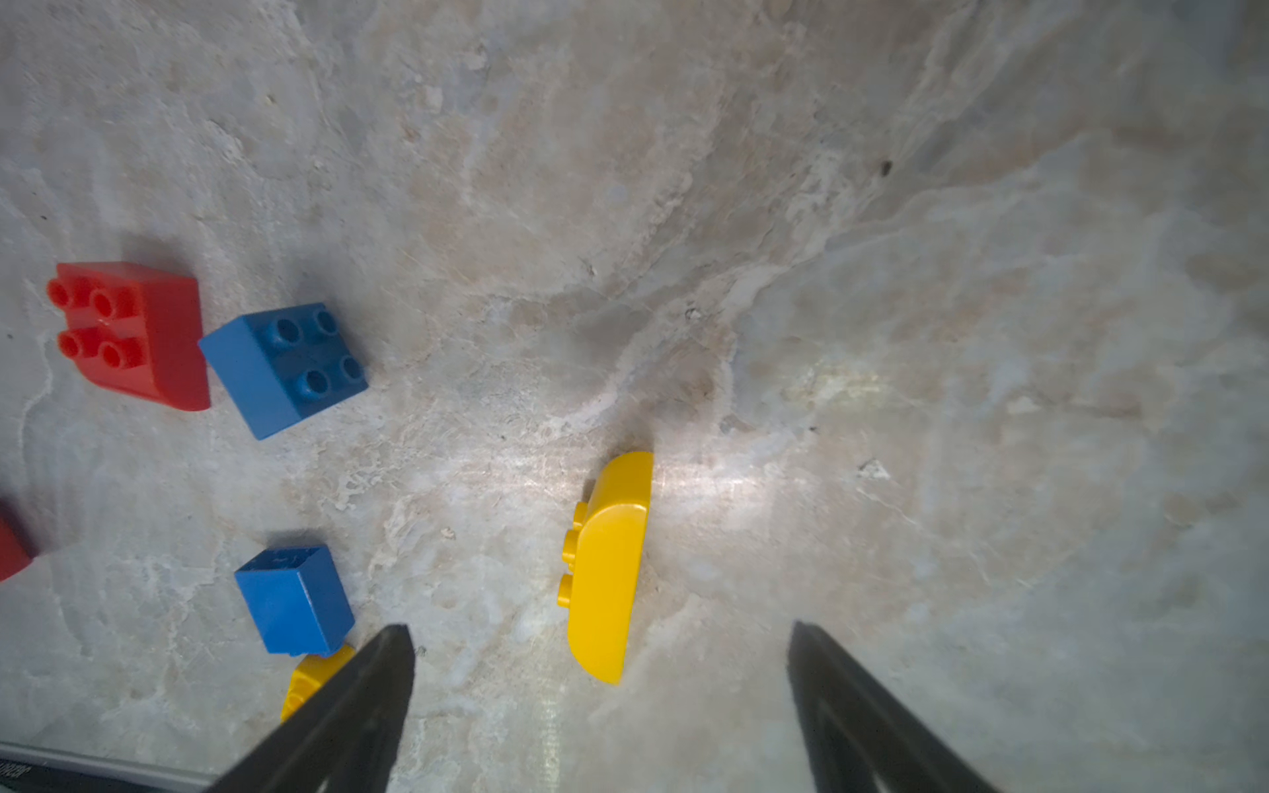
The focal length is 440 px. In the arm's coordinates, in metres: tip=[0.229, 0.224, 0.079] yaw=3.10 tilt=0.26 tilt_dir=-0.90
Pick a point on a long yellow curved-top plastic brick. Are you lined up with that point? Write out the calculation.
Long yellow curved-top plastic brick: pixel (609, 570)
Where the gripper would land: (622, 548)
Gap right in the picture ~ -0.004 m
Gap up in the picture ~ -0.007 m
Picture right, in the arm's axes = (cos(yaw), sin(yaw)) = (cos(3.10), sin(3.10)) = (-0.999, 0.042)
Picture up, in the arm's axes = (-sin(yaw), cos(yaw)) = (-0.042, -0.999)
Move = gap right * picture right + gap up * picture up = -0.004 * (-0.999, 0.042) + (-0.007) * (-0.042, -0.999) = (0.004, 0.007) m
Target = tip + move = (0.229, 0.224) + (0.004, 0.007) = (0.233, 0.231) m
Distance to move = sqrt(0.004**2 + 0.007**2) = 0.008 m
Lined up (within 0.02 m)? 0.008 < 0.02, so yes
